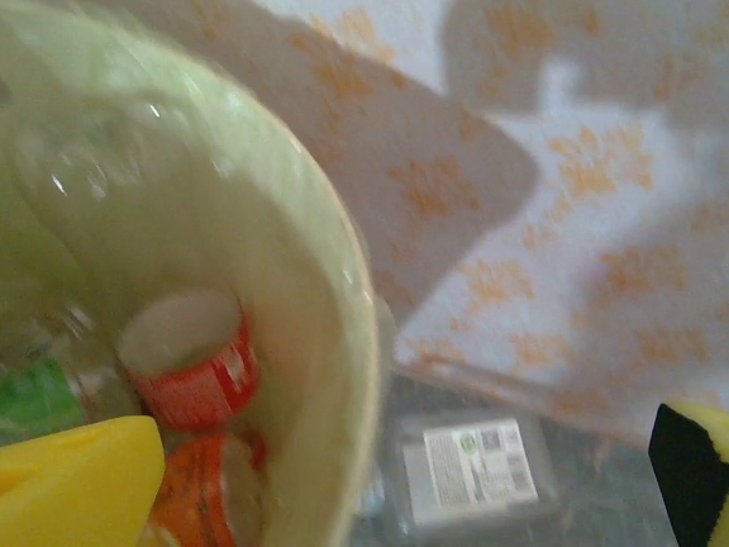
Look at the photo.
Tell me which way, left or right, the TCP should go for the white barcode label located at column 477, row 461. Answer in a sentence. The white barcode label located at column 477, row 461 lies to the gripper's right.
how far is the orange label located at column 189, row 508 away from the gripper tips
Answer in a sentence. From the fingertips, the distance to the orange label located at column 189, row 508 comes to 18.4 cm.
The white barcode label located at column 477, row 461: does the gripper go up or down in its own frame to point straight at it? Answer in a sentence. In gripper coordinates, pointing straight at the white barcode label located at column 477, row 461 requires the gripper to move down.
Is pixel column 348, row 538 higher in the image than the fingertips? No.
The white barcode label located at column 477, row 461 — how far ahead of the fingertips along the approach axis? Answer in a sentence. The along-axis distance from the fingertips to the white barcode label located at column 477, row 461 works out to 20.9 cm.
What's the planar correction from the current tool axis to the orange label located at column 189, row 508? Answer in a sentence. The in-plane displacement from the gripper axis to the orange label located at column 189, row 508 amounts to 9.7 cm left and 13.4 cm down.
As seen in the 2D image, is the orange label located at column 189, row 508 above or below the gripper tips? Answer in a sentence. The orange label located at column 189, row 508 appears below the gripper tips in the 2D image.
